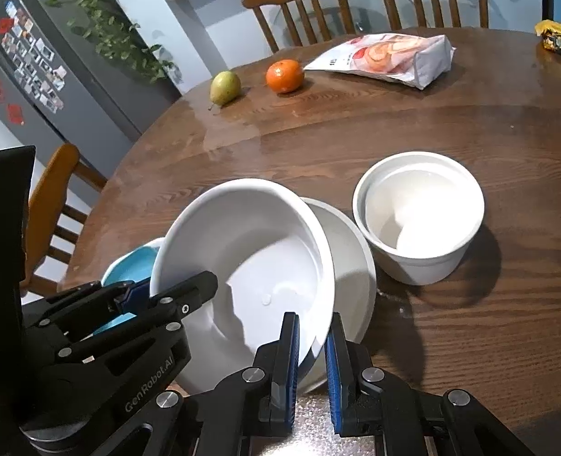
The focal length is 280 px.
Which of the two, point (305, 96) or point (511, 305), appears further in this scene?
point (305, 96)

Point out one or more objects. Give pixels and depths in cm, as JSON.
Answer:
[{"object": "large white bowl", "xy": [258, 255], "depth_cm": 17.1}, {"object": "smaller white bowl", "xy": [418, 219], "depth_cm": 19.9}, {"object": "blue dish", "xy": [135, 264], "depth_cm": 29.0}]

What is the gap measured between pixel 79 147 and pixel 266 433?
1575mm

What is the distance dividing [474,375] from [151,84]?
1.546 metres

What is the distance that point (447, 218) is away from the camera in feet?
0.563

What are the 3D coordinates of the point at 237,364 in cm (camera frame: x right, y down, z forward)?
(-2.7, 7.9, 15.1)

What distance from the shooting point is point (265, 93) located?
44.3 centimetres

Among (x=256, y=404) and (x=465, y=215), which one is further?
(x=465, y=215)

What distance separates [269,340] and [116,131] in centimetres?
127.0

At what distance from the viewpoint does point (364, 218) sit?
17.2 cm

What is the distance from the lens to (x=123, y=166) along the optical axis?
21.57 inches

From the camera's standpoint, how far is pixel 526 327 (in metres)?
0.130

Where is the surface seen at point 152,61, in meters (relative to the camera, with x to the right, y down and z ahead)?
(-0.648, -0.823, 1.115)

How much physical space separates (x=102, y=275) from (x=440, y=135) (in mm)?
475

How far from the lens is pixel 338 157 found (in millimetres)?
287

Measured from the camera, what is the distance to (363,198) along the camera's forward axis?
0.176 meters

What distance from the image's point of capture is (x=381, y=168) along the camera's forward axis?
0.179m
